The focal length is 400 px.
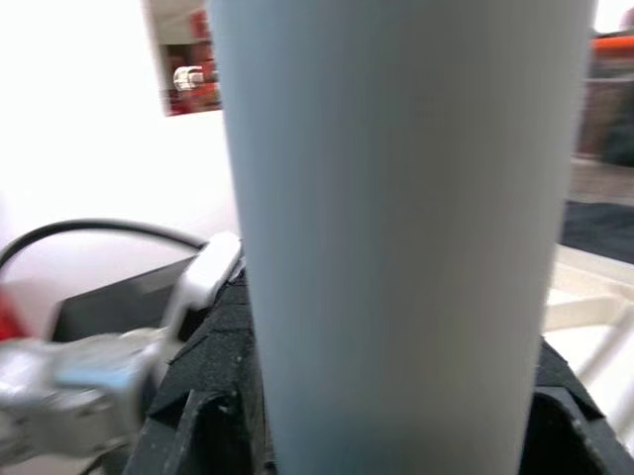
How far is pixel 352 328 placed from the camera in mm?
52

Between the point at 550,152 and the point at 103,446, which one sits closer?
the point at 550,152

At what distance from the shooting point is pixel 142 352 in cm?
20.2

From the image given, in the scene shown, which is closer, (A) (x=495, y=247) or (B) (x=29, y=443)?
(A) (x=495, y=247)

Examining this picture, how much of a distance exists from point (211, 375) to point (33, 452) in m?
0.205

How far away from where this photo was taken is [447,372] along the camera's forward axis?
54mm

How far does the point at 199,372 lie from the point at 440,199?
47mm

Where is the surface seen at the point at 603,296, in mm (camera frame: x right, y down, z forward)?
(316, 69, 446)

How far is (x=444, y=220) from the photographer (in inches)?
1.79

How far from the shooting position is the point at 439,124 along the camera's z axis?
4.2cm

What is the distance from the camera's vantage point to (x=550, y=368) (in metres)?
0.069

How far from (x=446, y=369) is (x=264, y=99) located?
0.136 ft

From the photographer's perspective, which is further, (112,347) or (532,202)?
(112,347)

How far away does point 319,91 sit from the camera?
0.138 feet

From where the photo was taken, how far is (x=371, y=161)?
0.143 ft

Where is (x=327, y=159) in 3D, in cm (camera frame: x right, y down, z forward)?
(0.1, -0.8, 4.5)

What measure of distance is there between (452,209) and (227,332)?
4.6 cm

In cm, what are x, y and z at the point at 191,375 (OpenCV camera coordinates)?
(-2.0, 2.3, 6.4)

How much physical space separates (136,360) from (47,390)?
49mm

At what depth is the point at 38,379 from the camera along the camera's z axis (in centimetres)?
20.6

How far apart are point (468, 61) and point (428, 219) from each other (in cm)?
1.7
